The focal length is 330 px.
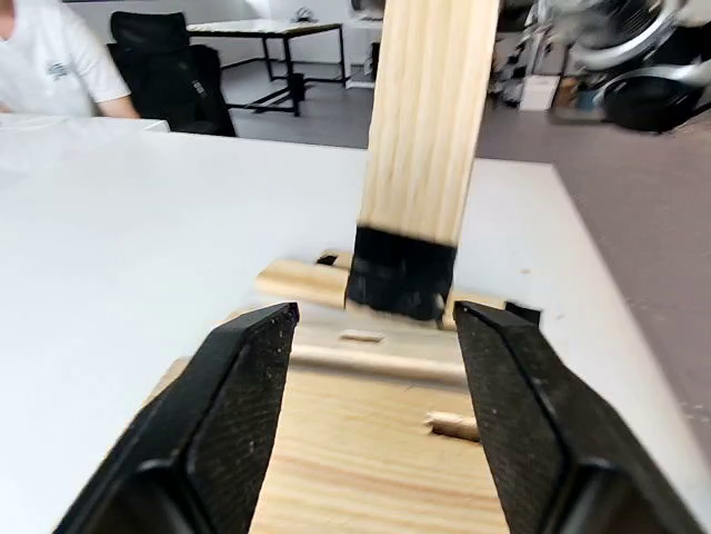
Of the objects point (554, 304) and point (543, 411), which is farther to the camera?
point (554, 304)

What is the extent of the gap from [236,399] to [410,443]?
0.139 meters

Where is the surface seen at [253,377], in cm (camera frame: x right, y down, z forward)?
(-2.3, 1.9, 7.1)

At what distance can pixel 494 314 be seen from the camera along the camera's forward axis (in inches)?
3.30

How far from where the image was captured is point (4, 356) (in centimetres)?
26.5

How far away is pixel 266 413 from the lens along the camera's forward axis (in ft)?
0.253

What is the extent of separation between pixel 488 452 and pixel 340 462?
0.369 feet

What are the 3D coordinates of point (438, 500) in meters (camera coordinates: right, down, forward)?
(0.034, 0.099, 0.158)

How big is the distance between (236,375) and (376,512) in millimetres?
128

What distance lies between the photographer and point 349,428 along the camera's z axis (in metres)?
0.184

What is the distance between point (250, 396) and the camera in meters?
0.068

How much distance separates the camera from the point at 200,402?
0.057 m

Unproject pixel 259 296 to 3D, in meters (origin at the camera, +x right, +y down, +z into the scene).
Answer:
(-0.099, 0.008, 0.315)

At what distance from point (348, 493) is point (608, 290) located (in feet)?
0.996

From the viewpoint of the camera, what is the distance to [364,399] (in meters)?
0.197

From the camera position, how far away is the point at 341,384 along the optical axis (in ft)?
0.672

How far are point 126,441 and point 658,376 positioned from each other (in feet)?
1.069

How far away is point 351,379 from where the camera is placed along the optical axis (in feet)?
0.679

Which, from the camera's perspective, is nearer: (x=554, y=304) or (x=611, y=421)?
(x=611, y=421)
